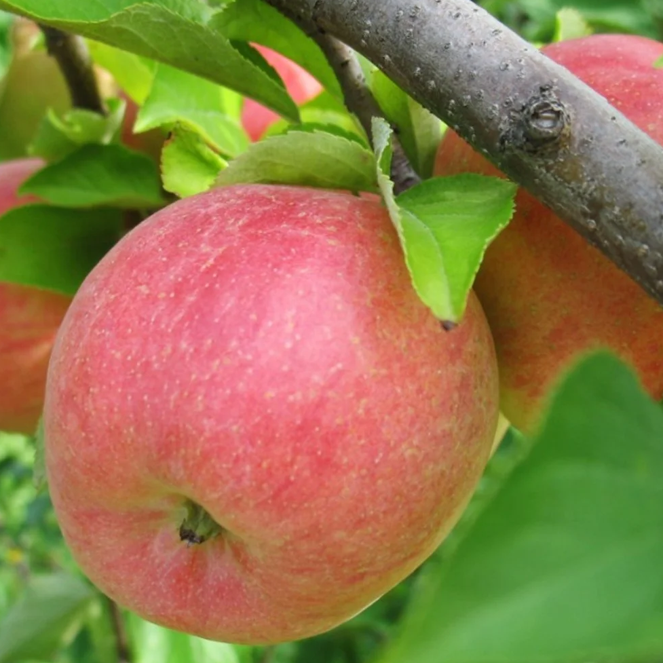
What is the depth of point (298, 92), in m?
0.281
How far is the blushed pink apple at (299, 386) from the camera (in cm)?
16.5
